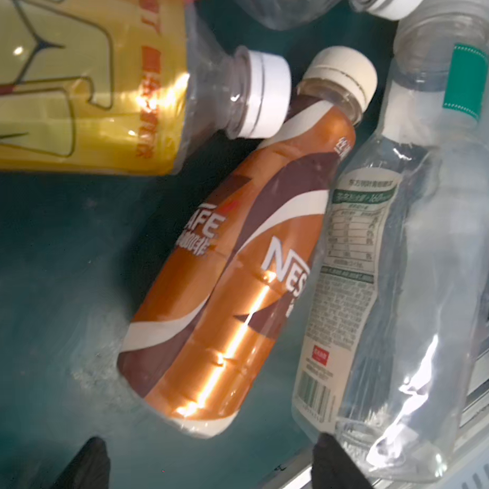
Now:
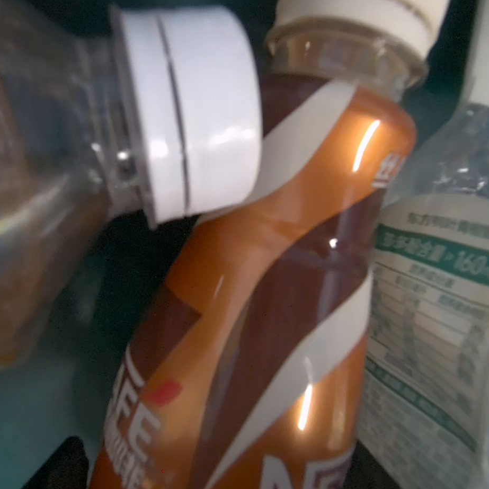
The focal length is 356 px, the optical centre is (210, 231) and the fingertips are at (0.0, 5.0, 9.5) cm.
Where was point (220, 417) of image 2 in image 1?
[255, 216]
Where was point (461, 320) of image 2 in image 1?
[369, 218]
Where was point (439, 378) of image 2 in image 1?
[358, 252]
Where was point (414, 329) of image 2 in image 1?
[348, 232]
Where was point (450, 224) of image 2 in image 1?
[369, 183]
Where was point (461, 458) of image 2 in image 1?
[367, 291]
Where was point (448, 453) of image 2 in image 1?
[361, 291]
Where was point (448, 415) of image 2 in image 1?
[362, 273]
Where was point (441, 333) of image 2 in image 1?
[360, 226]
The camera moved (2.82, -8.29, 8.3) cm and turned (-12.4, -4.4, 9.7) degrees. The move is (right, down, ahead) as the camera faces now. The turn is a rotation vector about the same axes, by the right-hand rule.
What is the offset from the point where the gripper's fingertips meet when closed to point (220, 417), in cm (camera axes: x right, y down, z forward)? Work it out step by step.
In image 1: (255, 216)
Lens distortion: small
Without the rotation = (255, 216) rotated by (12.4, 4.4, -9.7) degrees = (275, 126)
Disparity in y = 126 − 417 = -291 px
Pixels from centre = 126 − 231 = -105 px
Depth = (focal length × move down − pixels from centre × move ahead) ÷ disparity = (356 × (-8.29) − (-105) × 8.3) ÷ (-291) = (-2951.24 − (-871.5)) ÷ (-291) = -2079.74 ÷ (-291) = 7.1 cm
Right of the camera ≈ 0.2 cm
Down from the camera ≈ 3.5 cm
From the fingertips = (right, down, depth) − fingertips = (0.2, 3.5, 7.1) − (0.0, 5.0, 9.5) = (0.2, -1.5, -2.4) cm
Between the fingers? no
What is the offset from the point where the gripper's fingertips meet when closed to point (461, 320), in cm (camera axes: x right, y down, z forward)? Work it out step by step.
In image 1: (369, 218)
Lens distortion: small
Without the rotation = (369, 218) rotated by (12.4, 4.4, -9.7) degrees = (399, 105)
Disparity in y = 105 − 320 = -215 px
Pixels from centre = 105 − 231 = -126 px
Depth = (focal length × move down − pixels from centre × move ahead) ÷ disparity = (356 × (-8.29) − (-126) × 8.3) ÷ (-215) = (-2951.24 − (-1045.8)) ÷ (-215) = -1905.44 ÷ (-215) = 8.9 cm
Right of the camera = (x − centre x) × depth ÷ focal length = (461 − 210) × 8.9 ÷ 356 = 6.3 cm
Down from the camera = (y − centre y) × depth ÷ focal length = (320 − 231) × 8.9 ÷ 356 = 2.2 cm
From the fingertips = (right, down, depth) − fingertips = (6.3, 2.2, 8.9) − (0.0, 5.0, 9.5) = (6.3, -2.8, -0.6) cm
Between the fingers? no
